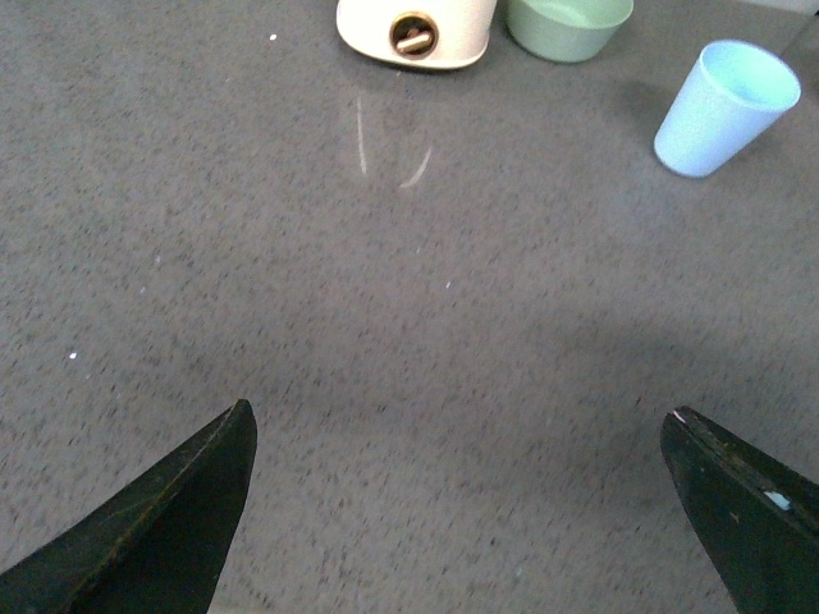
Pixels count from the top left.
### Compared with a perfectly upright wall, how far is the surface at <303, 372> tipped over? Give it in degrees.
90°.

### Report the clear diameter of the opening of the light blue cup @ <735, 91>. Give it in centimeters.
7.2 centimetres.

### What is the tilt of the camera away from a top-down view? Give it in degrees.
31°.

